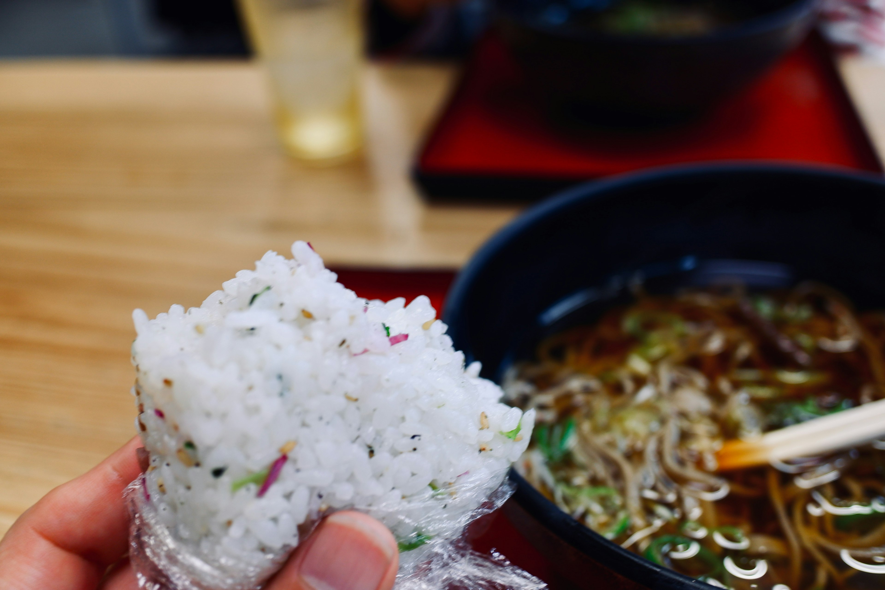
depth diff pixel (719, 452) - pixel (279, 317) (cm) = 8
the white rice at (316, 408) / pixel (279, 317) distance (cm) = 2
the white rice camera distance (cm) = 18
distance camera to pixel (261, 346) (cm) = 17
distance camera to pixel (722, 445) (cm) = 26
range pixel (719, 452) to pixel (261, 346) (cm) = 14
